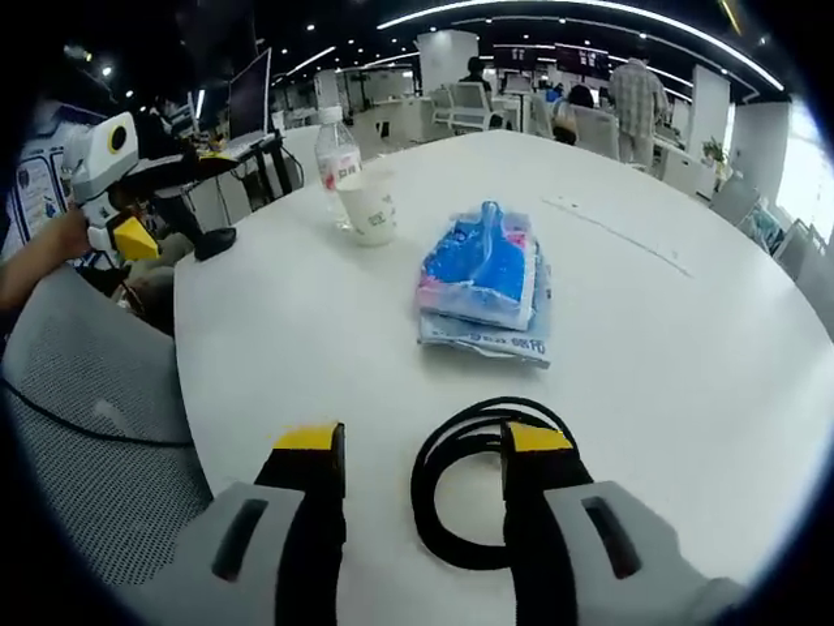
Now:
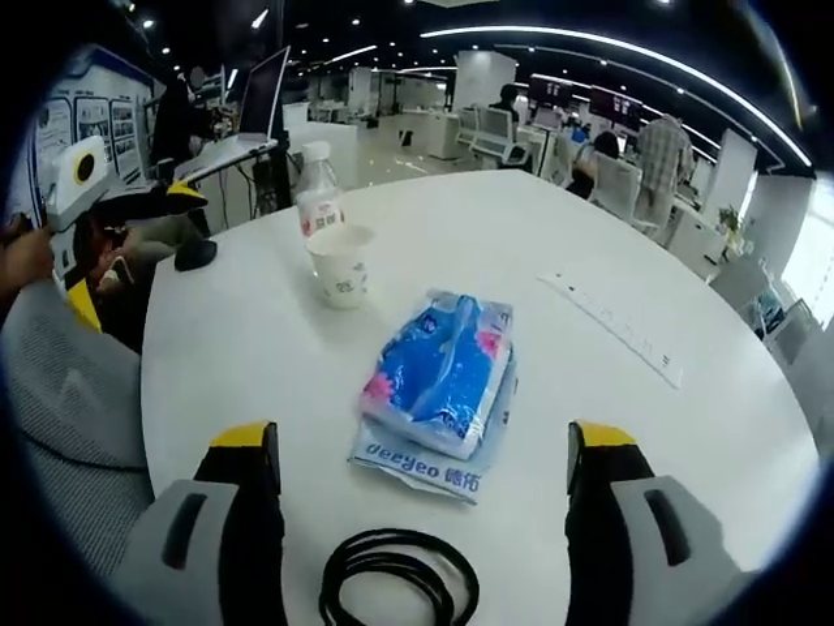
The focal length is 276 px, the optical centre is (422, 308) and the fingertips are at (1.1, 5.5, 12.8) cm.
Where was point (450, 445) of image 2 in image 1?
[508, 315]
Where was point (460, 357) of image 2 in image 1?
[496, 249]
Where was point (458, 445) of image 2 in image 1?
[515, 315]
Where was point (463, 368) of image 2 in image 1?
[500, 258]
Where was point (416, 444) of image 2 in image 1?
[476, 324]
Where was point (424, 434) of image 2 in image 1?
[482, 312]
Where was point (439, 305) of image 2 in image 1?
[466, 218]
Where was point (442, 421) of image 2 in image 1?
[495, 298]
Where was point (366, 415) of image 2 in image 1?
[424, 310]
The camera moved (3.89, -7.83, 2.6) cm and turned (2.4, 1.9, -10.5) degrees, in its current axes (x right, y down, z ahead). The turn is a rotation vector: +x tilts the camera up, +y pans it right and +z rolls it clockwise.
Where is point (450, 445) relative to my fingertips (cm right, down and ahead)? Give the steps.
Same point in image 1: (508, 315)
Lens distortion: too large to triangulate
Estimated depth ≈ 19.5 cm
Right of the camera ≈ 2.1 cm
Down from the camera ≈ 10.6 cm
Offset = (right, down, depth) - fingertips = (2.1, 10.6, 19.5) - (1.1, 5.5, 12.8) = (1.0, 5.1, 6.7) cm
Between the fingers? no
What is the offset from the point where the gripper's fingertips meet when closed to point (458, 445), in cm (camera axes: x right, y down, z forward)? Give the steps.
Same point in image 1: (515, 315)
Lens distortion: too large to triangulate
Estimated depth ≈ 19.4 cm
Right of the camera ≈ 2.7 cm
Down from the camera ≈ 10.6 cm
Offset = (right, down, depth) - fingertips = (2.7, 10.6, 19.4) - (1.1, 5.5, 12.8) = (1.6, 5.1, 6.6) cm
Between the fingers? no
